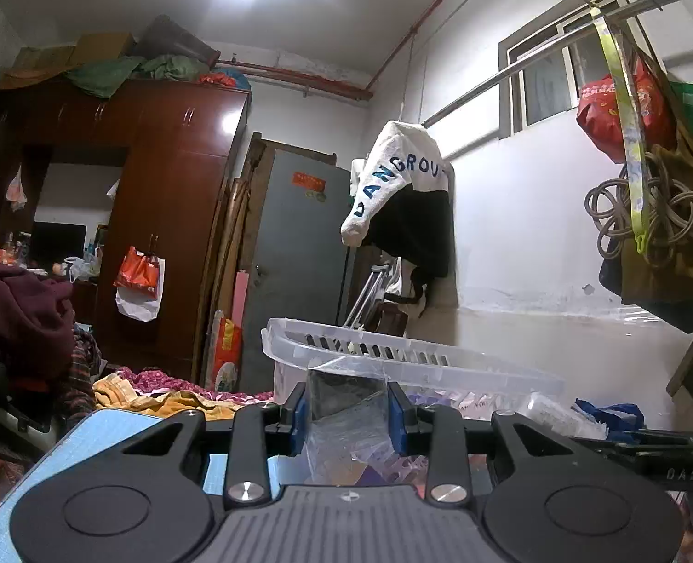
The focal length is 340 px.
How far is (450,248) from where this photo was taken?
1418 millimetres

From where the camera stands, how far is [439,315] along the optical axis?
4.670 feet

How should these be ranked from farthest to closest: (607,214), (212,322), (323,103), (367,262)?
(323,103)
(367,262)
(212,322)
(607,214)

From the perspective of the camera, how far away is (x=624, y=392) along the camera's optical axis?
0.573 meters

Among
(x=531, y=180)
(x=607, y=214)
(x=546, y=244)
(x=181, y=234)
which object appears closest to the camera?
(x=607, y=214)

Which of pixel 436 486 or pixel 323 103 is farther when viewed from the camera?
pixel 323 103

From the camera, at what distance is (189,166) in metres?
2.149

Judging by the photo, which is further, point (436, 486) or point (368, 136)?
point (368, 136)

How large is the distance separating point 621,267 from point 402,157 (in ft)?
3.319

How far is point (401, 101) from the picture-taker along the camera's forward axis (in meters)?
2.275

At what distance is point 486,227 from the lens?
4.025 ft

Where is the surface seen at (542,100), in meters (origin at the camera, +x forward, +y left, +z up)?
(1.074, -0.782, 0.752)

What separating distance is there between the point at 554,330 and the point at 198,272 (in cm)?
208.2

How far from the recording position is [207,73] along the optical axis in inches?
86.50

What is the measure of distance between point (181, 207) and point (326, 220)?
117.0 centimetres

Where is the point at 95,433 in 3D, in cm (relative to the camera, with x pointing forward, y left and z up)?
(23.2, 23.5, -13.5)

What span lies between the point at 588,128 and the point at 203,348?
8.128ft

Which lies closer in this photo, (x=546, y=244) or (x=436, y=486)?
(x=436, y=486)

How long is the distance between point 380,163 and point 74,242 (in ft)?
7.924

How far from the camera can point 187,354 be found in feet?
6.972

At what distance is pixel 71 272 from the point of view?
188.3 cm

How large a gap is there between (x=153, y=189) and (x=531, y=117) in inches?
90.15

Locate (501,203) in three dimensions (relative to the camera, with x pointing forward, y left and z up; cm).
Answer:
(115.9, -57.1, 29.8)
